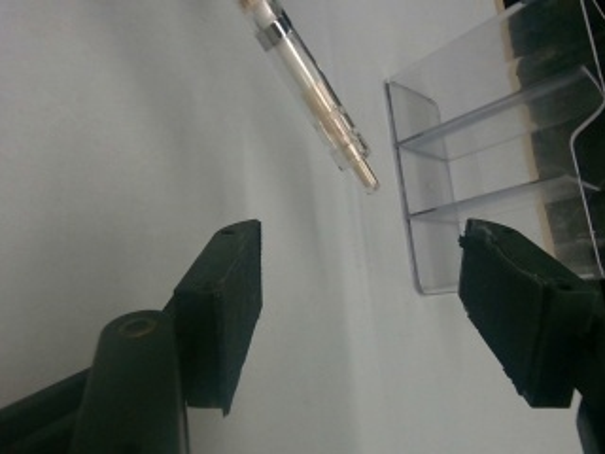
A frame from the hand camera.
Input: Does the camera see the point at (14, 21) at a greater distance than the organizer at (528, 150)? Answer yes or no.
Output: No.
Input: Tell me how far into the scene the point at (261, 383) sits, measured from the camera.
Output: That's 5.7 in.
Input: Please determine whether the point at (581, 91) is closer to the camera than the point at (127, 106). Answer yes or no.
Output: No.
